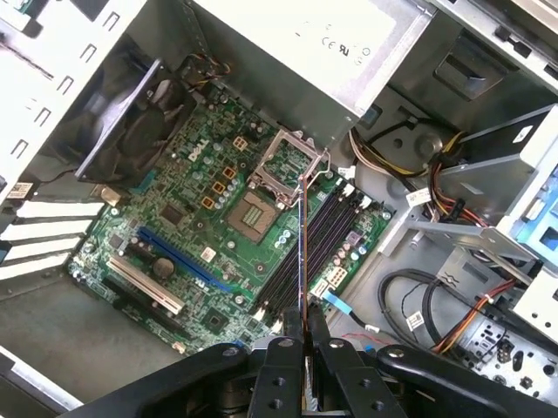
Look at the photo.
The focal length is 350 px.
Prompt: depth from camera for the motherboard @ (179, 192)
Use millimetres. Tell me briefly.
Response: From the viewpoint of this photo, the motherboard @ (179, 192) is 350 mm away.

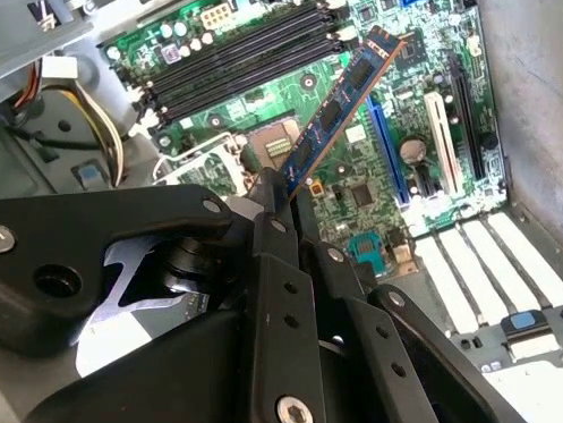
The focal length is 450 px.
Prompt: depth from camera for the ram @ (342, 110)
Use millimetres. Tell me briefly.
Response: From the viewpoint of this photo, the ram @ (342, 110) is 143 mm away.

